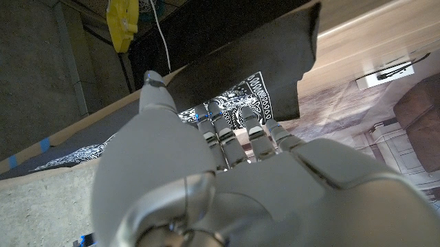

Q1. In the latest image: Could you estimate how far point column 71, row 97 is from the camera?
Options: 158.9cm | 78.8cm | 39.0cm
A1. 78.8cm

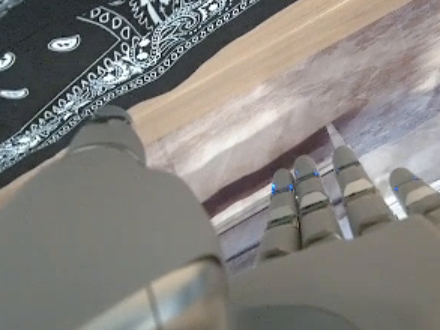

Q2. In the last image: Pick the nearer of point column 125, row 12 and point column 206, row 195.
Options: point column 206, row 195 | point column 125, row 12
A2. point column 125, row 12

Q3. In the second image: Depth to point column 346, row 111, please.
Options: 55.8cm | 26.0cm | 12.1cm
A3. 55.8cm

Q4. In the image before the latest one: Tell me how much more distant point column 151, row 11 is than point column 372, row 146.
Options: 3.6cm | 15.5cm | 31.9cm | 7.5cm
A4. 31.9cm

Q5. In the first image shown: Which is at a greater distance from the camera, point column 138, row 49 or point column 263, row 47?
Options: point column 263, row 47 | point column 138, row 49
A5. point column 138, row 49

